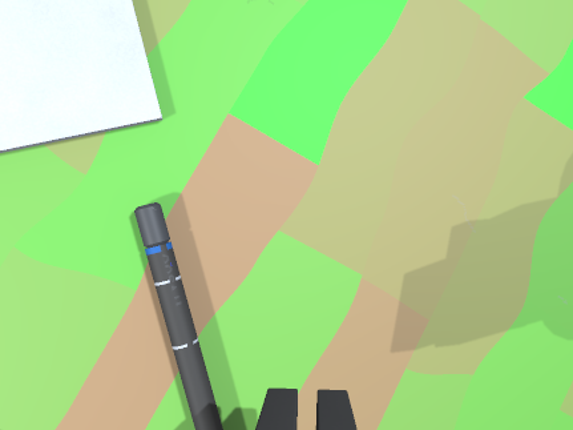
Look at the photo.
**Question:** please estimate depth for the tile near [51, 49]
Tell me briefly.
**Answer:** Approximately 15.3 centimeters.

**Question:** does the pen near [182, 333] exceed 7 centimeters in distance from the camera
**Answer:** Yes

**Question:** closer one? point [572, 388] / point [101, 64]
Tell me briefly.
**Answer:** Looks like point [101, 64].

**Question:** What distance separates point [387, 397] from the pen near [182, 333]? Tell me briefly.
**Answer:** Roughly 7.6 centimeters.

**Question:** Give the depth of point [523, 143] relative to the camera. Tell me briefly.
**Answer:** Maybe 18.5 centimeters.

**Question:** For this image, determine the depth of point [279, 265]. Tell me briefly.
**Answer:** 16.9 centimeters or so.

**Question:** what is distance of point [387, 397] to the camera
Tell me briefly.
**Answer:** Close to 17.6 centimeters.

